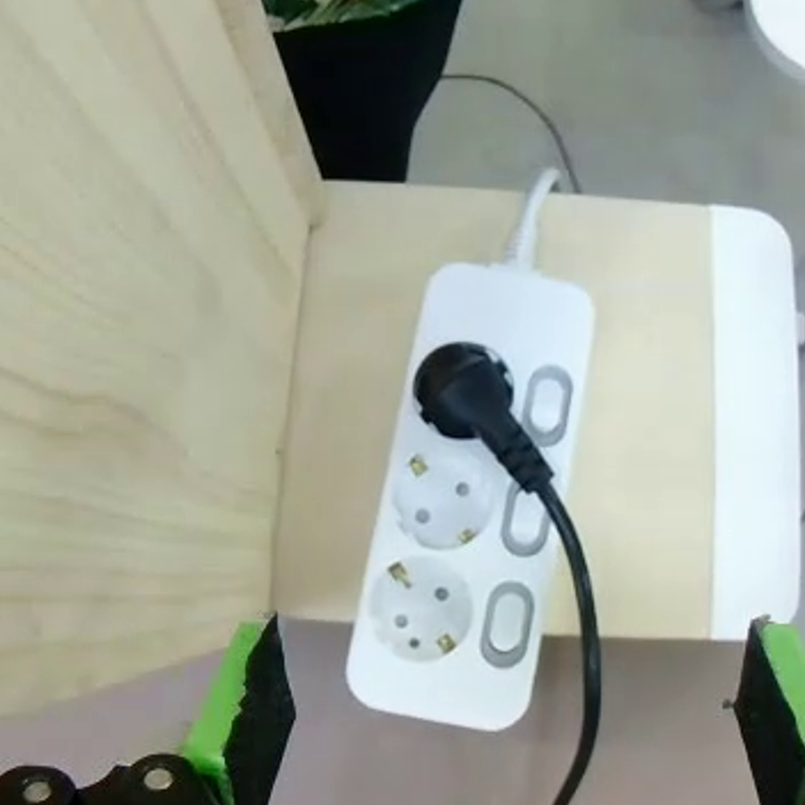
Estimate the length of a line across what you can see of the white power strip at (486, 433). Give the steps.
Actual size ≈ 17.4 cm
Edges: (431, 718), (518, 270)
Apparent size = √((518 - 431)² + (718 - 270)²) = 456 px
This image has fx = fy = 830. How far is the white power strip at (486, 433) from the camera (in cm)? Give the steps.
Distance = focal length · actual size / apparent size = 830 · 17.4 / 456 = 31.7 cm
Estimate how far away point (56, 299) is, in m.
0.140
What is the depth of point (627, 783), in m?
0.375
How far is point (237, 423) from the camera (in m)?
0.271
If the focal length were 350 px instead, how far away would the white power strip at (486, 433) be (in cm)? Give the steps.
Distance = focal length · actual size / apparent size = 350 · 17.4 / 456 = 13.4 cm
